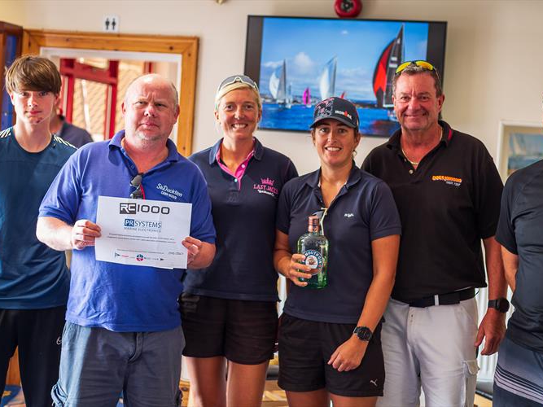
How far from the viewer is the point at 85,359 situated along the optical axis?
200 centimetres

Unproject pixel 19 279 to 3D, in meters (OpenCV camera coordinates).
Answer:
(-0.95, 0.29, 2.34)

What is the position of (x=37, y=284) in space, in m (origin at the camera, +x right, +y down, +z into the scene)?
(-0.89, 0.31, 2.36)

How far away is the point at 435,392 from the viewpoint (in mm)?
2320

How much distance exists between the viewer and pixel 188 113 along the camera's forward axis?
4574 mm

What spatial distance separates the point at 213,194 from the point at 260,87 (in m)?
2.13

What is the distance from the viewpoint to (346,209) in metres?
2.24

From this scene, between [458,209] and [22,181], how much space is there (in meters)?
1.67

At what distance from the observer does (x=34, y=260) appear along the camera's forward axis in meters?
2.38

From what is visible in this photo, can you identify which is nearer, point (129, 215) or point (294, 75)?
point (129, 215)

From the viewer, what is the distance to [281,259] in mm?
2350

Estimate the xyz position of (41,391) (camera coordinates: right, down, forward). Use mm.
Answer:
(-881, 724, 2370)

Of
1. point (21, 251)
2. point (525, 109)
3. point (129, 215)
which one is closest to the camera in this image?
point (129, 215)

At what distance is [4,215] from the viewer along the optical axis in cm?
235

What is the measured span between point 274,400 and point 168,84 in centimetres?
256

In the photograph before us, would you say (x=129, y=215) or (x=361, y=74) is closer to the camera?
(x=129, y=215)

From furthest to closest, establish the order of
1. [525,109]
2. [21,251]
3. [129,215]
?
[525,109]
[21,251]
[129,215]

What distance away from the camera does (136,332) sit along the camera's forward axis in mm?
2029

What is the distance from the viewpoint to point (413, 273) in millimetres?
2310

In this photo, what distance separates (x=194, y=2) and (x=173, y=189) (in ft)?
9.37

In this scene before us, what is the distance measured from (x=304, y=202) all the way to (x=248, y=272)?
36 cm

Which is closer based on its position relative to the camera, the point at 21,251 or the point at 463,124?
the point at 21,251

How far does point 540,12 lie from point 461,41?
0.57 meters
